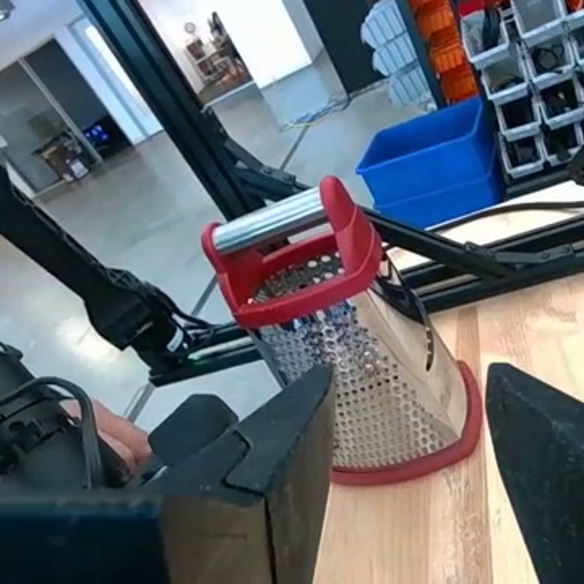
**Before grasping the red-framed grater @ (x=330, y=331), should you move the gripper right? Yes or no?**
no

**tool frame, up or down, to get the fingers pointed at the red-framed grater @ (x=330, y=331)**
down

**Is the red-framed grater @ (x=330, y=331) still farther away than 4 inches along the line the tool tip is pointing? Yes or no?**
yes

